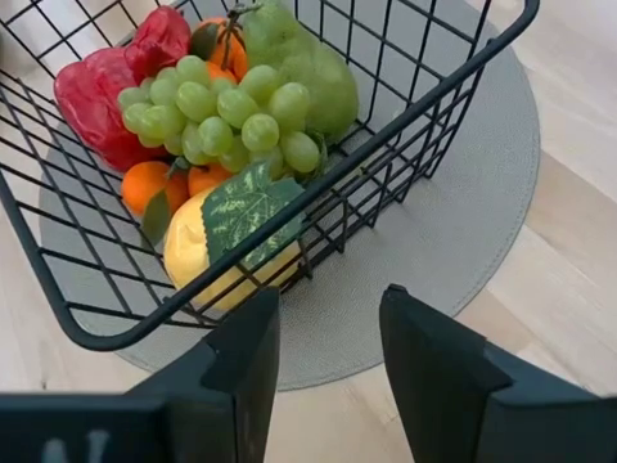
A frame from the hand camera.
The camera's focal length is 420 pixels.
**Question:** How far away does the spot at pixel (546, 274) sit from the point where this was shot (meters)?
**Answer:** 0.24m

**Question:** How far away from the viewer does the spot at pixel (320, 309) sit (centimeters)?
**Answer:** 25cm

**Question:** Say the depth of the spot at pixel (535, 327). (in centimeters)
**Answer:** 23cm

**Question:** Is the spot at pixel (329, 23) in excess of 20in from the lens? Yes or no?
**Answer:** no

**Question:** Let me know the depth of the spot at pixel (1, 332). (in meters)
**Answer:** 0.28m

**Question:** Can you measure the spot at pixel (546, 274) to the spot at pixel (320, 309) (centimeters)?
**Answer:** 13cm

